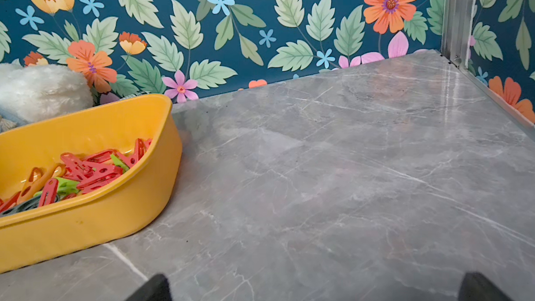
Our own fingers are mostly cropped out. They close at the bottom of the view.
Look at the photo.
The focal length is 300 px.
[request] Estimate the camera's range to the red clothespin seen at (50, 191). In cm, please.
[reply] 31.6 cm
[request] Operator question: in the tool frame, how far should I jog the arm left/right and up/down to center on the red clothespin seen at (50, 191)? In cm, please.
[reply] left by 27.9 cm, down by 11.6 cm
